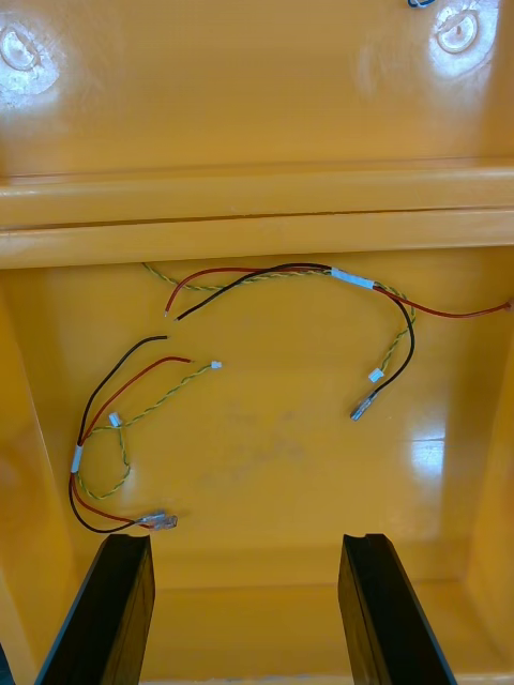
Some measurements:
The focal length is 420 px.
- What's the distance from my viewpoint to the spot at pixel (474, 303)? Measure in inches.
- The depth is 9.7 in.
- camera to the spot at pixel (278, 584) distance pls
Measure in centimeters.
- That's 32.8 cm.
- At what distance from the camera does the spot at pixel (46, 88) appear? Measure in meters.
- About 0.204 m.
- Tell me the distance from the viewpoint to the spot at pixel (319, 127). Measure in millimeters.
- 211 mm or so.
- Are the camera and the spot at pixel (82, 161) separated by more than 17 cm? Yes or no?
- yes
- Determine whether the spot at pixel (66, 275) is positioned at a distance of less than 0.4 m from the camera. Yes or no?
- yes
